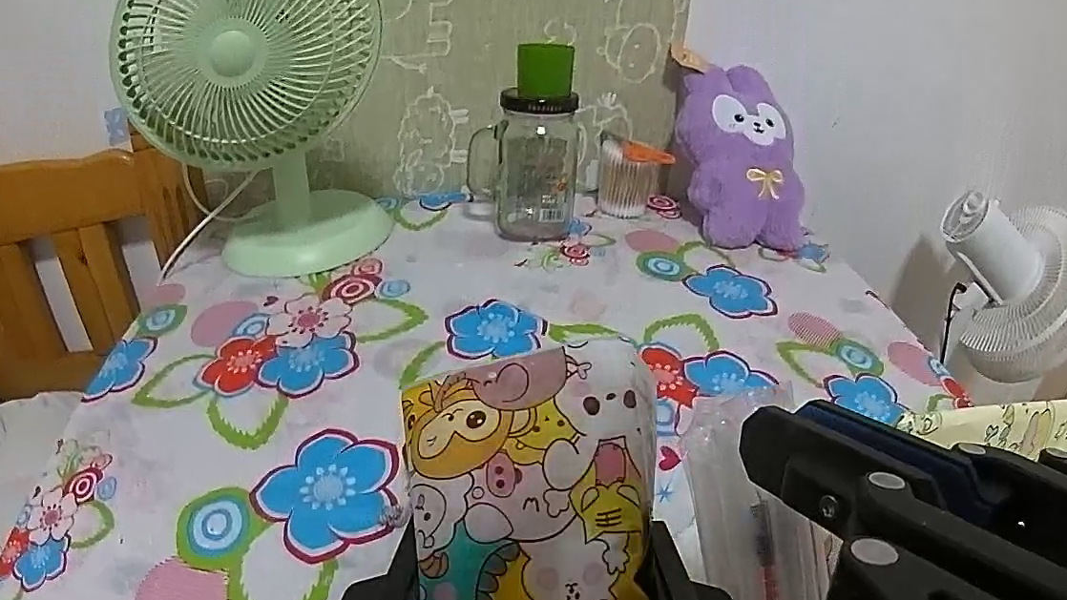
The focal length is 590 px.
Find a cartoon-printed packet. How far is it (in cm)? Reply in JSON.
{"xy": [529, 456], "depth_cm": 9.8}
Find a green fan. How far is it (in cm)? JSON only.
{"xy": [248, 21], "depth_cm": 31.3}
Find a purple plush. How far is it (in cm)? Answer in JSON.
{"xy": [730, 125], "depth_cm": 54.6}
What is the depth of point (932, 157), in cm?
68.3
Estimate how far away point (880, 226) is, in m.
0.751
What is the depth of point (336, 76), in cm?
37.7
